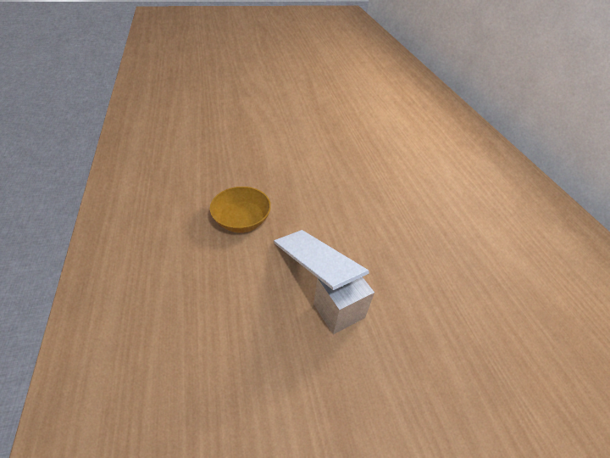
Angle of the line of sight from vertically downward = 43°
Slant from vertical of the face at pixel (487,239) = 90°
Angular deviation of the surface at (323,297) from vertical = 0°
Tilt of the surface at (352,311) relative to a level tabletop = 90°
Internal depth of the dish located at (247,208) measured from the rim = 2 cm
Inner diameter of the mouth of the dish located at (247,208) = 8 cm
